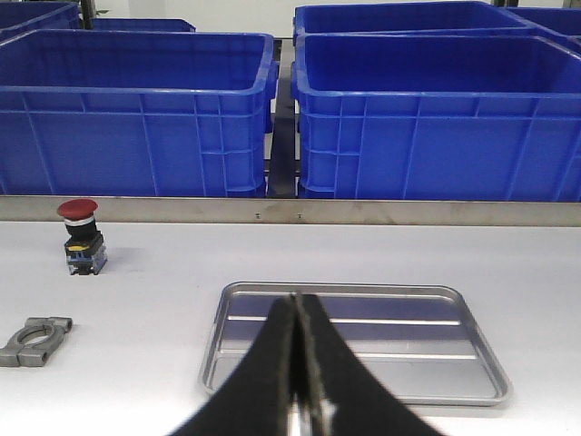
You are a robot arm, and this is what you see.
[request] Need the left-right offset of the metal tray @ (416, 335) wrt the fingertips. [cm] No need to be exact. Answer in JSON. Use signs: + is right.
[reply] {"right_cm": 11}
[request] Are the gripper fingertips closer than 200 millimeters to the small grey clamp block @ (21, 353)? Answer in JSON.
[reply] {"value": false}
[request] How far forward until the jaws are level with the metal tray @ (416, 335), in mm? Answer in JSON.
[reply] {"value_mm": 239}
